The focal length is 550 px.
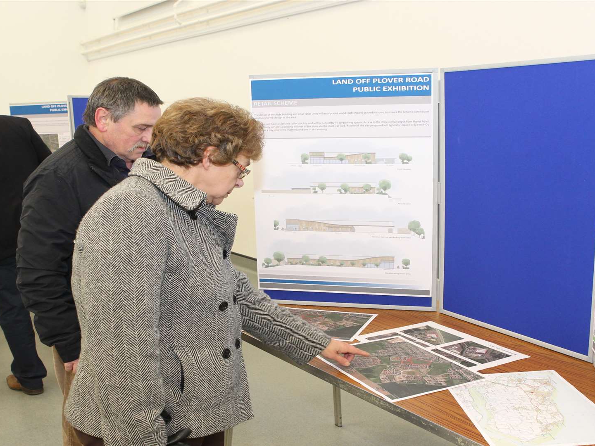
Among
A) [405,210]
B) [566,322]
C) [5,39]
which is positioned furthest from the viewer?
[5,39]

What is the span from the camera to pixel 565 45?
289 cm

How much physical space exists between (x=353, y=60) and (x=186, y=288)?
3.15 meters

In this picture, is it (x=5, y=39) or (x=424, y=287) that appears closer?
(x=424, y=287)

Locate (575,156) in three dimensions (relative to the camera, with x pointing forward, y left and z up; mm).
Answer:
(1623, -798, 191)

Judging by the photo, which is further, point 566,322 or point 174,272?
point 566,322

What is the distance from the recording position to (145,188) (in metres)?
1.14

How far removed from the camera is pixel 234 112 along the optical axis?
4.13 feet

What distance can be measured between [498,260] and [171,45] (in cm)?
481

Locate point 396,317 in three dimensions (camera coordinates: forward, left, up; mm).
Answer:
(2071, -370, -355)

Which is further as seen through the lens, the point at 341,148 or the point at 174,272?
the point at 341,148

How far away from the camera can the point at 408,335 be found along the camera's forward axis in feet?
6.18

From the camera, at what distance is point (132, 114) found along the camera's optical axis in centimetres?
184

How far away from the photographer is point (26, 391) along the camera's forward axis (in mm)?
3171

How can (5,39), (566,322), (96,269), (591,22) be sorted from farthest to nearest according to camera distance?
(5,39) → (591,22) → (566,322) → (96,269)

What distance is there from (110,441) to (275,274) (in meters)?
1.22

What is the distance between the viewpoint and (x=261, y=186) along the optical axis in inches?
87.9

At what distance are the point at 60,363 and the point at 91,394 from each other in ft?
3.14

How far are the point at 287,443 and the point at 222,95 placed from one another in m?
3.41

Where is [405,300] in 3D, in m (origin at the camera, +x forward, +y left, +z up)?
(2.15, -0.42, -0.30)

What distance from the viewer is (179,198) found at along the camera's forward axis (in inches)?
46.0

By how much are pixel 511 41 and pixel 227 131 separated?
2417mm

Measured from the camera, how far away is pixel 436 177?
2.03 metres
